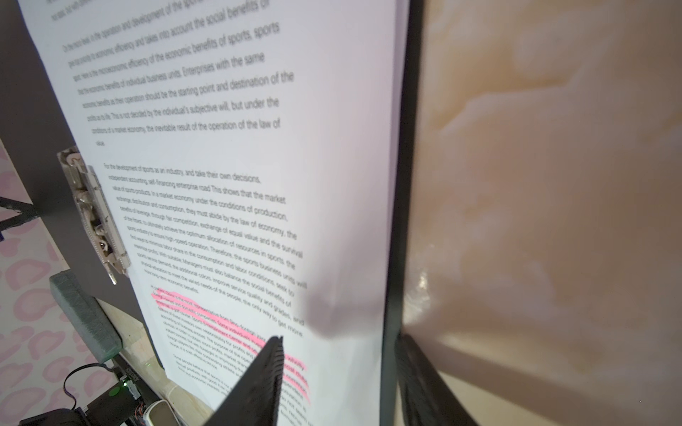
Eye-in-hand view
**Work out how far the point at x=199, y=329 is from the camera's viewpoint.**
Around 0.168 metres.

**What is the Euclidean distance between the point at x=314, y=65 and the point at x=494, y=410?**
I'd say 0.114 metres.

**Estimate the extra distance from the camera to the point at x=304, y=373 compared with the point at x=494, y=410.**
The point at x=304, y=373 is 0.044 metres farther back.

**Which of the point at x=138, y=188 or the point at x=467, y=217 is the shorter distance from the camera?**
The point at x=467, y=217, I think.

**Quick one: depth of the point at x=314, y=65?**
I'd say 0.065 metres.

